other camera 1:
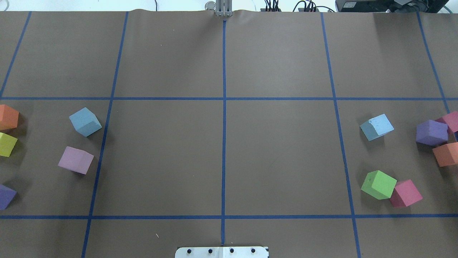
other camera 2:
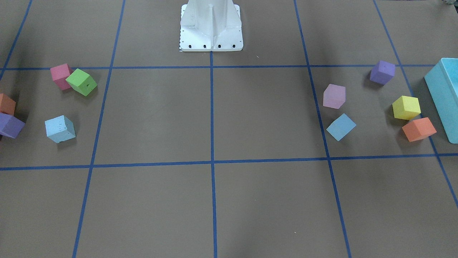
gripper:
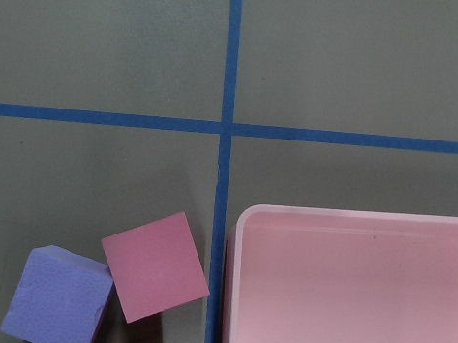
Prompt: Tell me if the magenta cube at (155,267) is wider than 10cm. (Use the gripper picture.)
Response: No.

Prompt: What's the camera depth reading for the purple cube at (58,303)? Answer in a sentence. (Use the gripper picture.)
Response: In camera coordinates, the purple cube at (58,303) has a depth of 29.3cm.

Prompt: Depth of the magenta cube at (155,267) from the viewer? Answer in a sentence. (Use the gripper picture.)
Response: The photo places the magenta cube at (155,267) at a depth of 29.3cm.

